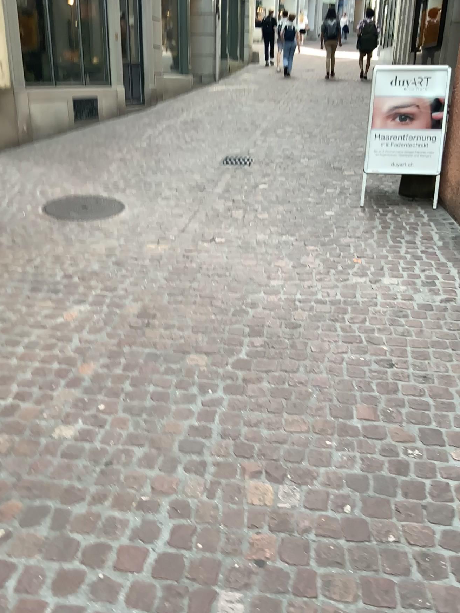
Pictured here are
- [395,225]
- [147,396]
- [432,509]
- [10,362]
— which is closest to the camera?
[432,509]

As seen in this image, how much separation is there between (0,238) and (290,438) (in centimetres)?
314

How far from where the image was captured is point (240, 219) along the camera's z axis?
4863 millimetres

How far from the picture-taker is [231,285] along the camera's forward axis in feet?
12.0

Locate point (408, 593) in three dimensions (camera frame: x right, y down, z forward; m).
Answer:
(0.52, 0.84, 1.65)

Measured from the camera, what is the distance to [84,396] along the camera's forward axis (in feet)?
8.44

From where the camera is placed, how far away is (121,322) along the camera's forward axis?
3203mm

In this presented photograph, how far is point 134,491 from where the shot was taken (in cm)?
204

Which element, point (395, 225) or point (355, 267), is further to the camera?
point (395, 225)

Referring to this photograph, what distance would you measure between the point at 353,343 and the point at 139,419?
1.19 metres

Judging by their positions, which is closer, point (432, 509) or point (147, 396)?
point (432, 509)

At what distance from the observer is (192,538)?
6.04ft

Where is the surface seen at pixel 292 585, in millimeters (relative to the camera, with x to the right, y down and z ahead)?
(186, 829, 1682)

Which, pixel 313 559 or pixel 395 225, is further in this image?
pixel 395 225

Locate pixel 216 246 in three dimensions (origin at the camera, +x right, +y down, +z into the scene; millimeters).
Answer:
(-105, -462, 4306)

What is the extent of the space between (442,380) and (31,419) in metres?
1.86

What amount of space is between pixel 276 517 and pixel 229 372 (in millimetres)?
924

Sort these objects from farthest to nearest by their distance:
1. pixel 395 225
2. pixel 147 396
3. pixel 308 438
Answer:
pixel 395 225, pixel 147 396, pixel 308 438

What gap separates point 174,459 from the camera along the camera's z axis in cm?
219

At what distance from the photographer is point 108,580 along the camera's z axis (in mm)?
1710

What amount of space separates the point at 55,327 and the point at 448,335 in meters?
2.13

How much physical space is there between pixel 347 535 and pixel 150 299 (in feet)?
6.64

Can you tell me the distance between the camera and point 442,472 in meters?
2.09
